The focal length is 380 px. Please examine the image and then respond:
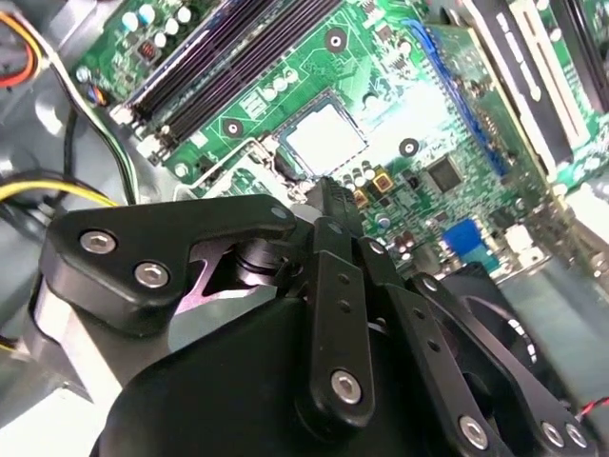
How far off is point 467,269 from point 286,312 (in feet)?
0.514

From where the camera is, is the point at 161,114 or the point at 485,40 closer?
the point at 485,40

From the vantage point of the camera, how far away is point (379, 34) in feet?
0.646

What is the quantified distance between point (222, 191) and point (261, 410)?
0.197 metres

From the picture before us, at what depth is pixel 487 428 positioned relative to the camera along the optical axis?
68mm

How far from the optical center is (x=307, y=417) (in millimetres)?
61

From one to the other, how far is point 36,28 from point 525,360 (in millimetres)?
300

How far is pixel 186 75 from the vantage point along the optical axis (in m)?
0.203

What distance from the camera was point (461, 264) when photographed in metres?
0.248

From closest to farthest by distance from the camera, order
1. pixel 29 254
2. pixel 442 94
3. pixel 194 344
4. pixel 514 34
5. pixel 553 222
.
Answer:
pixel 194 344 < pixel 514 34 < pixel 553 222 < pixel 442 94 < pixel 29 254

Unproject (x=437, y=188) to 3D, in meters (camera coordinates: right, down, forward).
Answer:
(0.087, -0.025, 0.244)

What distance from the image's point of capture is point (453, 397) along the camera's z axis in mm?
71

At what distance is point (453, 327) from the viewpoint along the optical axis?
0.107 m

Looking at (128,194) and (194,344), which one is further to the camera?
(128,194)

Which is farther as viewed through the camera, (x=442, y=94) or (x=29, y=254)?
(x=29, y=254)

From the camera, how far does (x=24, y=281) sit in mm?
236

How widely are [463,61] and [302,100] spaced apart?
9.0 cm

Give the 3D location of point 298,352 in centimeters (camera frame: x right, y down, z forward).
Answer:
(-0.1, 2.5, 7.3)

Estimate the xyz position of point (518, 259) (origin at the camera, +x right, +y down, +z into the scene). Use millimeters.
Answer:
(135, 21, 236)

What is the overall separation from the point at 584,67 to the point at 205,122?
0.208 metres

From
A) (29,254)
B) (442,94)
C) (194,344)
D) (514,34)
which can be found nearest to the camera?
(194,344)

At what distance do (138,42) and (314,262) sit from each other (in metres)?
0.169

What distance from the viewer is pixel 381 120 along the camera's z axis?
0.221 metres
